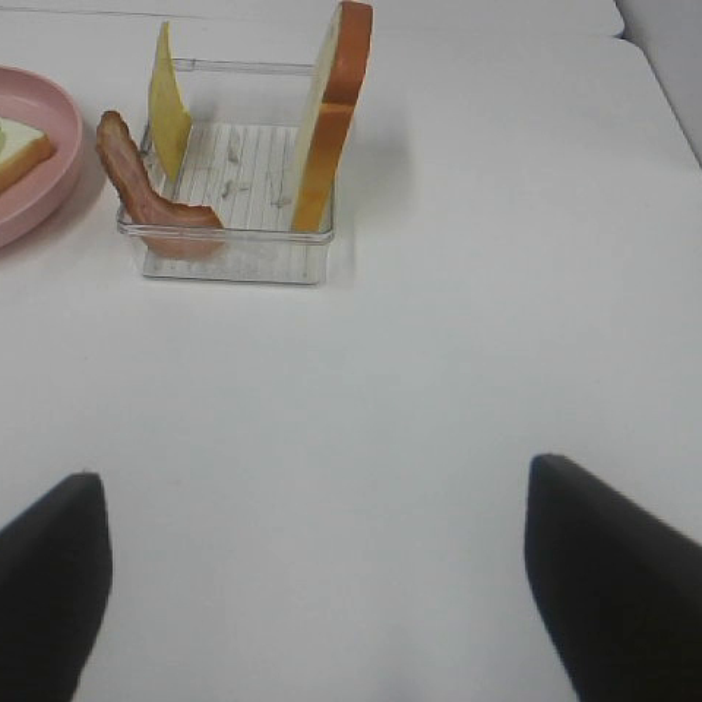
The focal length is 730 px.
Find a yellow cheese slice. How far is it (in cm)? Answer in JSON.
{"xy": [168, 120], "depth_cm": 53.1}
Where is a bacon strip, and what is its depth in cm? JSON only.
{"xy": [120, 157], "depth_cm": 43.9}
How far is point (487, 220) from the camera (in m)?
0.519
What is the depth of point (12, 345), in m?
0.441
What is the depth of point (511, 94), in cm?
61.6
